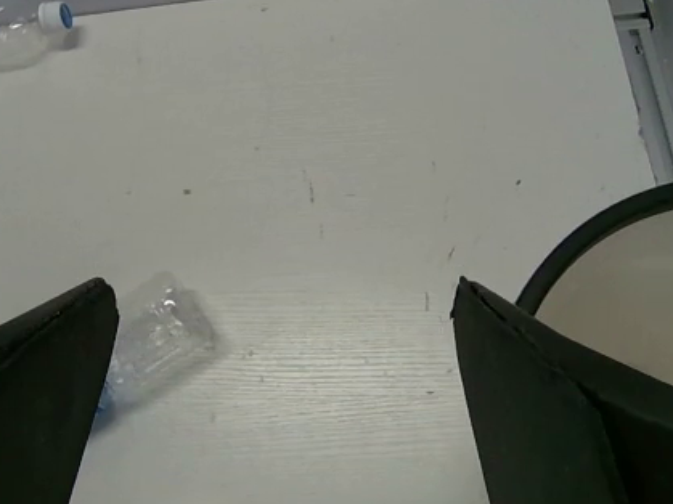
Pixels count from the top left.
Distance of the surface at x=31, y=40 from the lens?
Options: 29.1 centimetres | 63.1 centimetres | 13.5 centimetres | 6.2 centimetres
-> 63.1 centimetres
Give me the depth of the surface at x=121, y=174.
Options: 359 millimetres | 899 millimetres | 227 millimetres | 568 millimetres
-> 568 millimetres
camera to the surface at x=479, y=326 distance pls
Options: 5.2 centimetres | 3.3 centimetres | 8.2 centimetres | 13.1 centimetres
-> 13.1 centimetres
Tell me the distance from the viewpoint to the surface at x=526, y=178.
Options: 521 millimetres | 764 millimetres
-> 521 millimetres
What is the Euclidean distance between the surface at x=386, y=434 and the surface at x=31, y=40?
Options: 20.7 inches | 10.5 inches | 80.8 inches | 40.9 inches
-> 20.7 inches
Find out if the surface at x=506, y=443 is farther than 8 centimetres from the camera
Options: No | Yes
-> Yes
